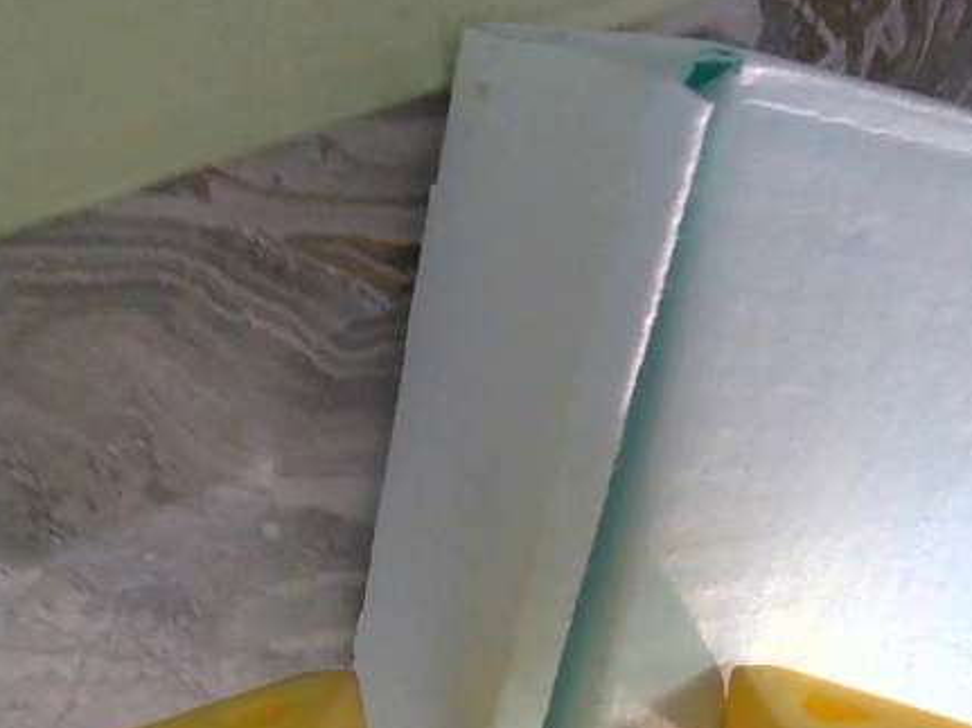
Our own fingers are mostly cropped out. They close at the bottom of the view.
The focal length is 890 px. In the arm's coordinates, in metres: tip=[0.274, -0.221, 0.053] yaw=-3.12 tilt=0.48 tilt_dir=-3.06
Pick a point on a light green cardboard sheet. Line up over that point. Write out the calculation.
Light green cardboard sheet: at (46, 28)
Going straight down, the gripper lands at: (542, 717)
Error right in the image ≈ -0.033 m
Error up in the image ≈ 0.068 m
Image right, in the arm's axes = (cos(yaw), sin(yaw)) = (cos(-3.12), sin(-3.12)) = (-1.000, -0.022)
Image up, in the arm's axes = (-sin(yaw), cos(yaw)) = (0.022, -1.000)
Move = error right × image right + error up × image up = -0.033 × (-1.000, -0.022) + 0.068 × (0.022, -1.000) = (0.034, -0.067) m
Target = tip + move = (0.274, -0.221) + (0.034, -0.067) = (0.308, -0.288) m
Distance to move = √(0.034² + (-0.067)²) = 0.075 m
Already lined up (within 0.02 m)? 0.075 ≥ 0.02, so no
